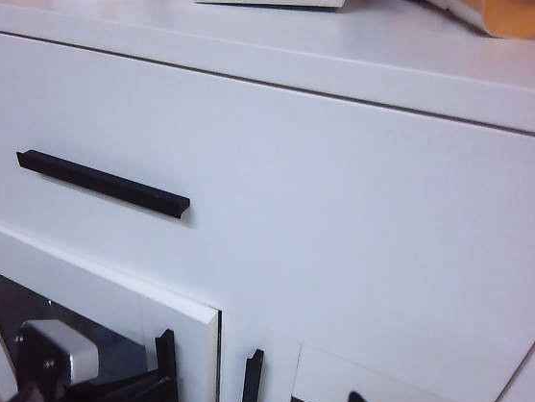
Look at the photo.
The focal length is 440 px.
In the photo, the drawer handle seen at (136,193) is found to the left of the gripper.
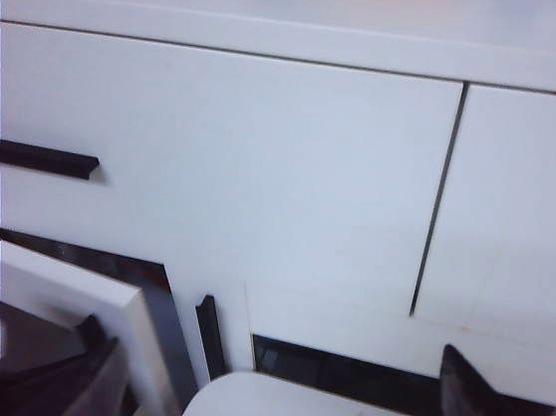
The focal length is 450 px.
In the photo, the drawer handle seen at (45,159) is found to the left of the gripper.
